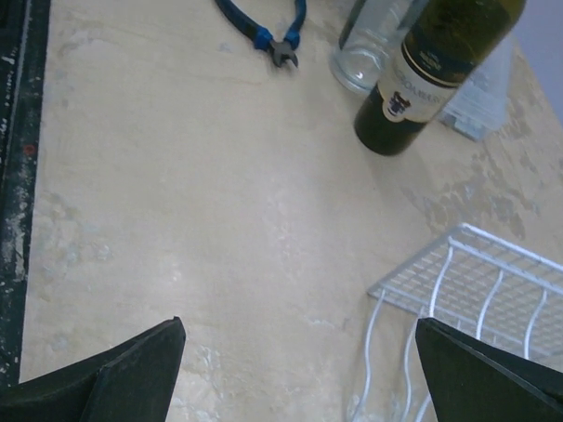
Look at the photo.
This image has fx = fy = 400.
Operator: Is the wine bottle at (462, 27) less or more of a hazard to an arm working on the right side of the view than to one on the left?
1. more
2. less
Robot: 1
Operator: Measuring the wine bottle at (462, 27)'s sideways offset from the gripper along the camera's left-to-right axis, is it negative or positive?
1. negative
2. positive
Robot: 2
